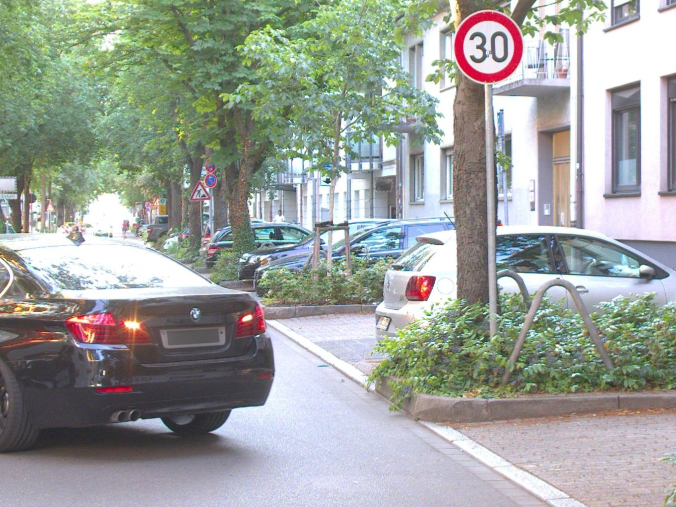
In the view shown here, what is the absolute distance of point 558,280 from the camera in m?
16.6

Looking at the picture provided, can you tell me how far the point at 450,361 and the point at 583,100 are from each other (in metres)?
21.0

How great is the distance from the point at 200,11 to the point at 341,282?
14.4 metres

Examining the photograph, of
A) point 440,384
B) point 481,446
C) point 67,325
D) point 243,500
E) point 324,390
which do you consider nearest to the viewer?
point 243,500

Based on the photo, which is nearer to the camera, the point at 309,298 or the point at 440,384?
the point at 440,384

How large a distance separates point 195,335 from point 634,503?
125 inches

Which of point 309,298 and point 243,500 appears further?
point 309,298

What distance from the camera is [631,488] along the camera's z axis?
9.90 meters

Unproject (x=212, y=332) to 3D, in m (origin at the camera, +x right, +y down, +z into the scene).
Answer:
(-0.82, 0.51, 11.09)

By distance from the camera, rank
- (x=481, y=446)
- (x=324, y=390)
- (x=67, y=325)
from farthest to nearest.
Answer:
1. (x=324, y=390)
2. (x=481, y=446)
3. (x=67, y=325)

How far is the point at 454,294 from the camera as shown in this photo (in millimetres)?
16454

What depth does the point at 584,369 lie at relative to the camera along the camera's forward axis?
13912 mm

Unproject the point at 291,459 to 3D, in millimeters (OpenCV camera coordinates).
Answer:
(-307, 1342, 11215)

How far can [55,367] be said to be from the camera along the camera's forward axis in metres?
10.8

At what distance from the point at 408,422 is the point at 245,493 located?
13.0 ft

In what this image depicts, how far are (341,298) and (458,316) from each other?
13652mm

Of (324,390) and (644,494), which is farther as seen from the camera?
(324,390)

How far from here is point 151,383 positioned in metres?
10.7

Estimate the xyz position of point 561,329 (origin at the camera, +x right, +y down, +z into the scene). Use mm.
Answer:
(1908, 641, 14619)

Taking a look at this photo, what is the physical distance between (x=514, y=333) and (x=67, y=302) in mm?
4569

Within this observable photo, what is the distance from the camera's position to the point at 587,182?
3348 cm

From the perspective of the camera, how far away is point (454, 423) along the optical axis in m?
13.1

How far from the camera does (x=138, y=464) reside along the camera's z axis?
10834mm
